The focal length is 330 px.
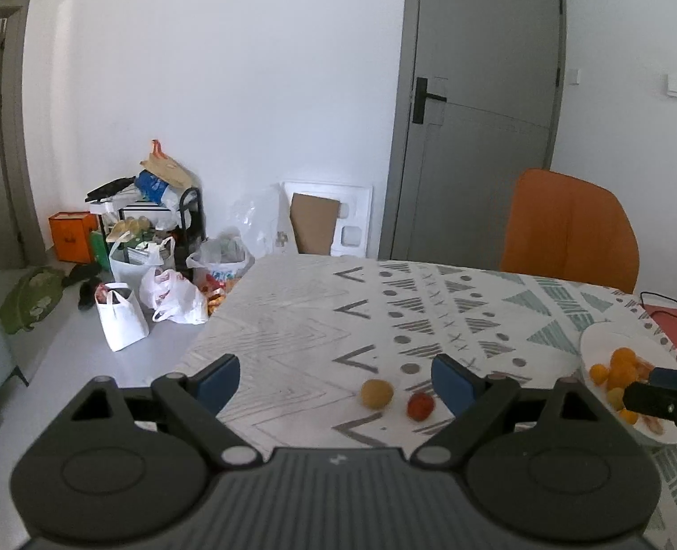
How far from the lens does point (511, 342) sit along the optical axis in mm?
352

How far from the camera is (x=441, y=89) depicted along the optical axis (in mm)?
1382

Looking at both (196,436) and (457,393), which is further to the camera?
(457,393)

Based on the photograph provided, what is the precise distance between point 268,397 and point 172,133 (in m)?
1.795

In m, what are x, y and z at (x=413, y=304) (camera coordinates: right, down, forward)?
(0.096, 0.037, 0.416)

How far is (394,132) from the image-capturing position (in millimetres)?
1508

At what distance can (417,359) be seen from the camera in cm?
32.3

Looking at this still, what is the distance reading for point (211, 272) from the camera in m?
1.573

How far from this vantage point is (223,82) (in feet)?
4.702

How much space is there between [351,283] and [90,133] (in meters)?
2.142

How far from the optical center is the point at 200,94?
146.4cm

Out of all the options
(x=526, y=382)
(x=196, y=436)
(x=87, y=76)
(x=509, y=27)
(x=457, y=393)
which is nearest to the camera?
(x=196, y=436)

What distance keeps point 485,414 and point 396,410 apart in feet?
0.705

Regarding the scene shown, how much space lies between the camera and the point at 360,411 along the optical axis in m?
0.267

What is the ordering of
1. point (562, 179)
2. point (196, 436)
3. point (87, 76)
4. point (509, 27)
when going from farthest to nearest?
point (87, 76)
point (509, 27)
point (562, 179)
point (196, 436)

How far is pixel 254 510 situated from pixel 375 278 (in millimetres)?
432

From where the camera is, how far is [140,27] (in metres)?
1.241

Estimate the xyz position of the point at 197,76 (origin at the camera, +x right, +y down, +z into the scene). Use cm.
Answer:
(-74.1, -105.0, 141.6)

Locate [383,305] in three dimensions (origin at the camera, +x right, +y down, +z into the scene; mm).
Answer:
(56, 38, 412)

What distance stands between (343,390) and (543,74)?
1.856 meters

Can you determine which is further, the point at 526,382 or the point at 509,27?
the point at 509,27

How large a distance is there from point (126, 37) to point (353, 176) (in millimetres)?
1632
